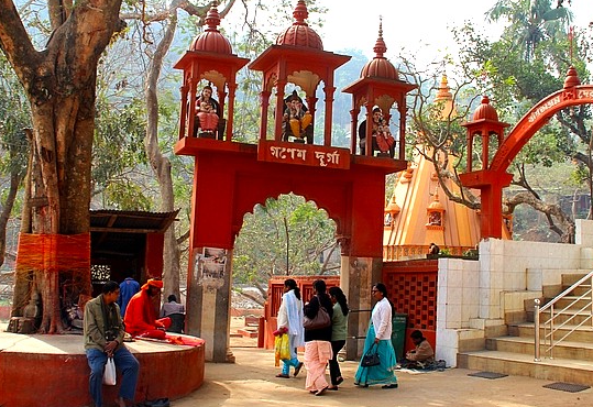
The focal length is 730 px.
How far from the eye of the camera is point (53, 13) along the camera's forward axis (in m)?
9.68

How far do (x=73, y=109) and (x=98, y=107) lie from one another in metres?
9.02

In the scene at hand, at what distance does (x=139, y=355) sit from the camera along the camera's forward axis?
7.67 metres

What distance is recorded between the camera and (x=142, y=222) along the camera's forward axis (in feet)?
50.1

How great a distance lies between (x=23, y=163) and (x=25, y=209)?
7208mm

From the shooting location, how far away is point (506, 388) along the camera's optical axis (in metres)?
9.54

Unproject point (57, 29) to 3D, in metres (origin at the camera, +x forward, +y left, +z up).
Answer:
(9.04, 2.96, 2.16)

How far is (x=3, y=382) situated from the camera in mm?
7161

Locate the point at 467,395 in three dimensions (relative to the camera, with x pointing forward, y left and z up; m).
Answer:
(9.09, -2.11, -2.38)

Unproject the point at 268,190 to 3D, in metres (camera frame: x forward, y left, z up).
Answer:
(13.26, 0.50, 0.23)

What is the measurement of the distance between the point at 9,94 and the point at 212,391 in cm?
1043

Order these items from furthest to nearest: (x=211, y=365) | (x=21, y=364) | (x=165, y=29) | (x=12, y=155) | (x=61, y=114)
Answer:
(x=165, y=29)
(x=12, y=155)
(x=211, y=365)
(x=61, y=114)
(x=21, y=364)

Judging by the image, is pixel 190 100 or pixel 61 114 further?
pixel 190 100

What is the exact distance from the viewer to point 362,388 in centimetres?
965

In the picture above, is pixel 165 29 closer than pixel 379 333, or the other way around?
pixel 379 333

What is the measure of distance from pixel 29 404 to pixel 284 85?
7.56 meters

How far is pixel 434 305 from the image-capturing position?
12.8 m

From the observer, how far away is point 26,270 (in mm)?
9089

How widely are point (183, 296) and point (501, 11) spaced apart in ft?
87.8

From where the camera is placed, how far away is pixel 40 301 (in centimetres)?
900

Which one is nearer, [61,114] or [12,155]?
[61,114]

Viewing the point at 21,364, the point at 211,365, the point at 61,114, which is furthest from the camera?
the point at 211,365

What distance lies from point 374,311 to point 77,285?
3.79 metres
